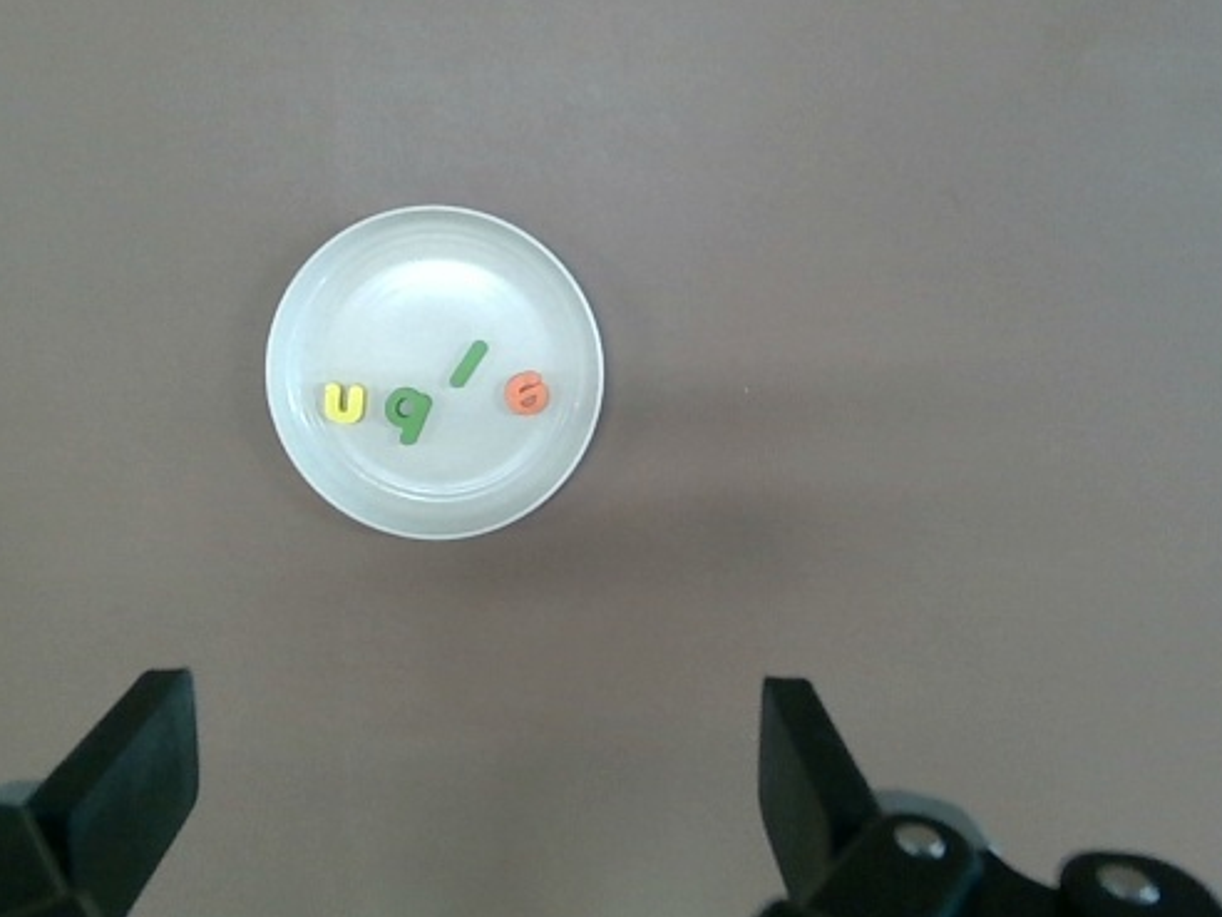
I'm curious how wide the item @ x=430, y=267 is. Measure in inches. Round it.
Around 8 inches.
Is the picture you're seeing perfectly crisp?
No, it's a little soft and grainy.
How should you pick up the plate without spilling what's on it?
Grip it firmly by the rim and keep it level so the pieces don't slide off.
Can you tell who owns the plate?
No, I can't tell from the image.
